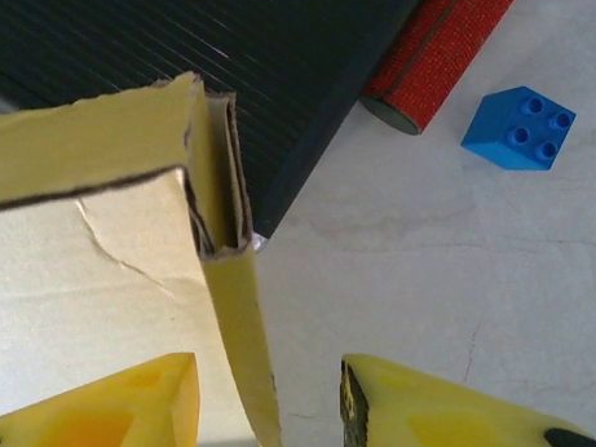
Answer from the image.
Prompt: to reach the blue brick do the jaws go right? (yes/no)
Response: Yes.

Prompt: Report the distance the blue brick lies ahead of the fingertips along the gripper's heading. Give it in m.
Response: 0.165

